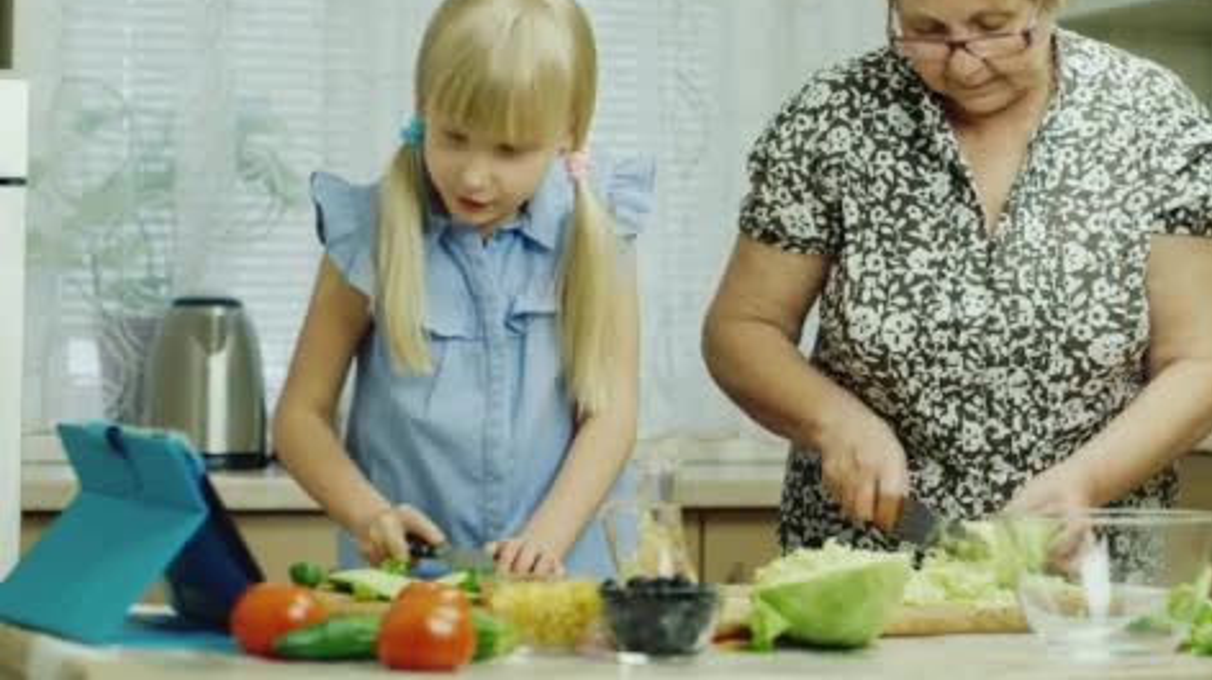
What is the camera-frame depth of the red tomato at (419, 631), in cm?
272.4
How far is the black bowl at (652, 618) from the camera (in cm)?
279.9
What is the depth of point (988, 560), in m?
3.032
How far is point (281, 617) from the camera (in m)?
2.800
